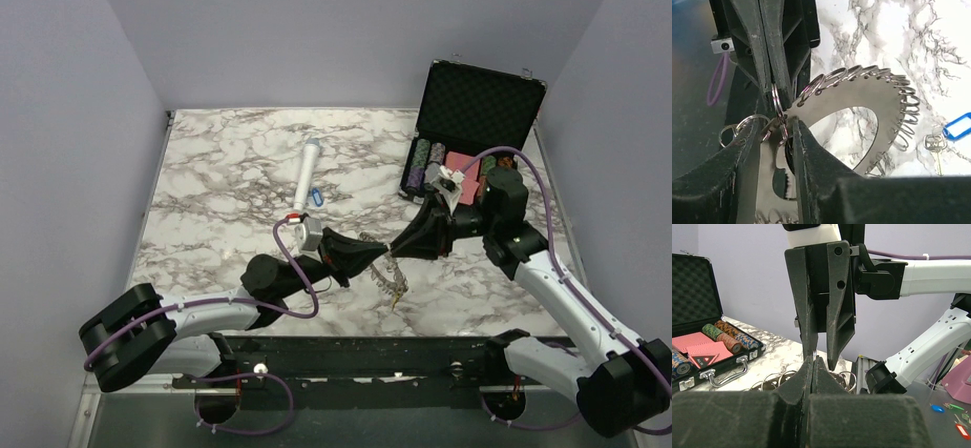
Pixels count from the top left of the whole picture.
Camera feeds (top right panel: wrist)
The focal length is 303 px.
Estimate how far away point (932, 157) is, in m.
0.361
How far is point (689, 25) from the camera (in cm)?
76.6
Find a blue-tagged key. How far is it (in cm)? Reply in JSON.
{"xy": [961, 126], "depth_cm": 36.4}
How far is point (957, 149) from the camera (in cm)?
35.5
